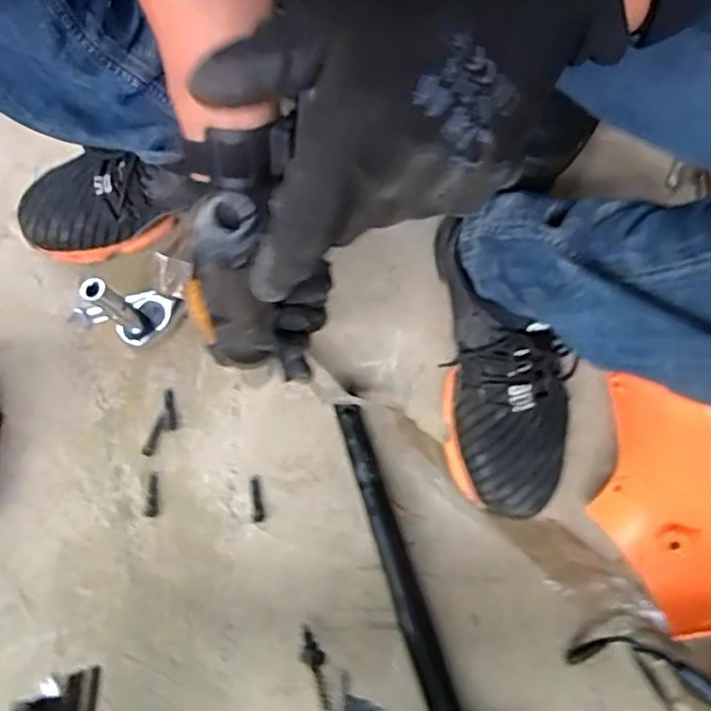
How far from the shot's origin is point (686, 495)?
1.914ft

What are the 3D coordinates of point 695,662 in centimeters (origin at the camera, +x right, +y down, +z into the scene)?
(26.9, 24.2, 54.9)

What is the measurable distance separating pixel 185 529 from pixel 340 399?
17.6 cm

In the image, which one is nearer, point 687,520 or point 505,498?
point 505,498

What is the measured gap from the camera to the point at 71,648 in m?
0.549

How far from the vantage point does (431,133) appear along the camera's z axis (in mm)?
199

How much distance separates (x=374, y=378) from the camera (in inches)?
23.42

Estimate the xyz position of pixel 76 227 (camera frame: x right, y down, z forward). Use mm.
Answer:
(-247, -113, 555)

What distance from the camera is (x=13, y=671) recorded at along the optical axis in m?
0.545

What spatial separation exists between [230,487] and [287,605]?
0.358ft

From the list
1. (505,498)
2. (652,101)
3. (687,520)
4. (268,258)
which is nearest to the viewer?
(268,258)

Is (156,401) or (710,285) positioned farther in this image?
(156,401)

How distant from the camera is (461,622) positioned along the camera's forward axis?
0.567m

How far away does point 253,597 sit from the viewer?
1.846 feet

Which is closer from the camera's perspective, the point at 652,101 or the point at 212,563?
the point at 652,101

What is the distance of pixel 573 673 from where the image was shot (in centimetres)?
55.7

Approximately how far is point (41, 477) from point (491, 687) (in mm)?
422

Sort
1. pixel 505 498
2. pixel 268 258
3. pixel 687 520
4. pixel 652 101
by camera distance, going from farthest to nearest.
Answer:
pixel 687 520, pixel 505 498, pixel 652 101, pixel 268 258

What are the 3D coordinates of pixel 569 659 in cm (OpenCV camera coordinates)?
(17.1, 24.3, 55.0)

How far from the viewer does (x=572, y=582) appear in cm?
55.0

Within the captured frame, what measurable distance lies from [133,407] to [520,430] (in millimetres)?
336

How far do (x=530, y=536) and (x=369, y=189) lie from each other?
442mm

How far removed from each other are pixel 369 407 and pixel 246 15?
336 millimetres
